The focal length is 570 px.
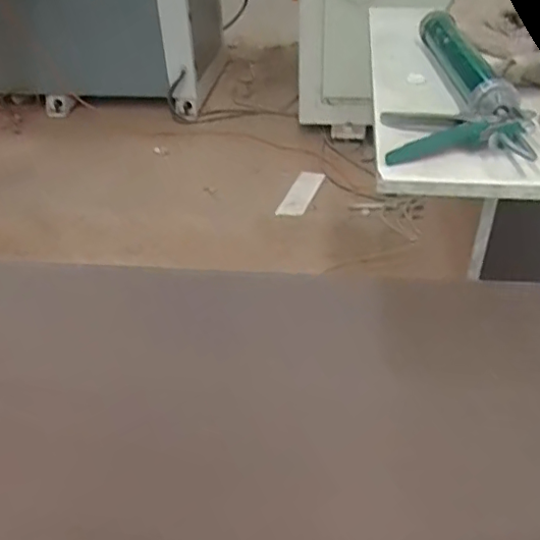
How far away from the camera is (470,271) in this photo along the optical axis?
2.962ft

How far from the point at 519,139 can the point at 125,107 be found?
2.217 m

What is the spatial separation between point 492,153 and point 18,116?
2313mm

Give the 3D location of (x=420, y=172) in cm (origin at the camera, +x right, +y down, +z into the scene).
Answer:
(17.6, -11.4, 67.1)

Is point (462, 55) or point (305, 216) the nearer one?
point (462, 55)

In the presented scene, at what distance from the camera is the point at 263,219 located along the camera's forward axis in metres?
1.982

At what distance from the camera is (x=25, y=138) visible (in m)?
2.420

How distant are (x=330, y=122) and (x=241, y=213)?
61.8 cm

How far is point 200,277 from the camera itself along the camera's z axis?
854 millimetres

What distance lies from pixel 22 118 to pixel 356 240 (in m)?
1.612

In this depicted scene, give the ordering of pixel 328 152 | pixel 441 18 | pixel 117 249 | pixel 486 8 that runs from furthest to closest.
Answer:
pixel 328 152
pixel 117 249
pixel 486 8
pixel 441 18

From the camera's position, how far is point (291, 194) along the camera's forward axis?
2091 mm

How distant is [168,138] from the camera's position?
2426 millimetres

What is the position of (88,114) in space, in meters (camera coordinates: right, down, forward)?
(-0.802, -0.685, 2.501)

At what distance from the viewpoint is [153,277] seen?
0.873 metres

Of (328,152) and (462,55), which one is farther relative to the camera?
(328,152)

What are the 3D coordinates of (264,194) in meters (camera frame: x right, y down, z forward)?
(-0.021, -0.278, 2.095)

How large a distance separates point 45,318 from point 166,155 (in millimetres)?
1612

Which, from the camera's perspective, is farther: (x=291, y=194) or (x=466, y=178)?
(x=291, y=194)

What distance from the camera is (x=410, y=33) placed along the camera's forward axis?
1125mm

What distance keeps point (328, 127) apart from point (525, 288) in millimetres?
1713

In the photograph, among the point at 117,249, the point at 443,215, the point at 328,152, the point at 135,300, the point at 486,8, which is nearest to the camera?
the point at 135,300

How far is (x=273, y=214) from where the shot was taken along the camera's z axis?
1995 mm
